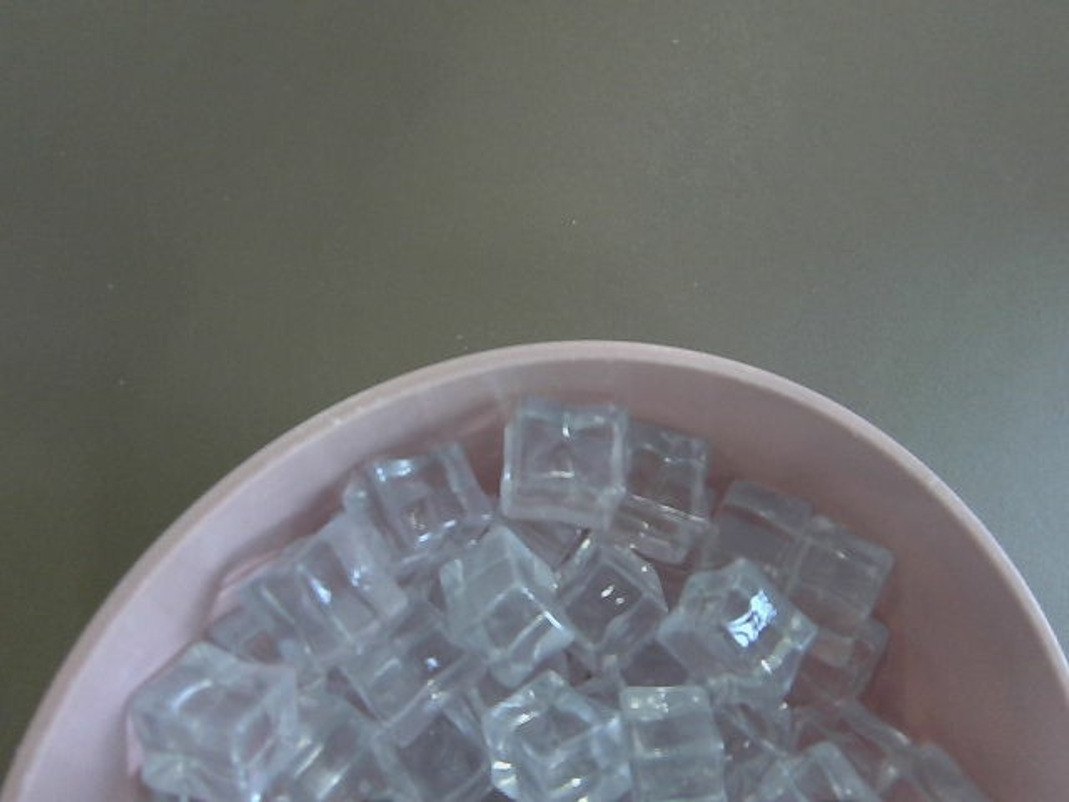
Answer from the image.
Operator: Could a parallel gripper set to 5 centimeters close around the ice at pixel (565, 451)?
a: No
b: Yes
Robot: b
Operator: Calculate the distance from the ice at pixel (565, 451) to the pink bowl at pixel (974, 675).
a: 5.4 centimeters
b: 19.6 centimeters
c: 10.3 centimeters
Robot: c
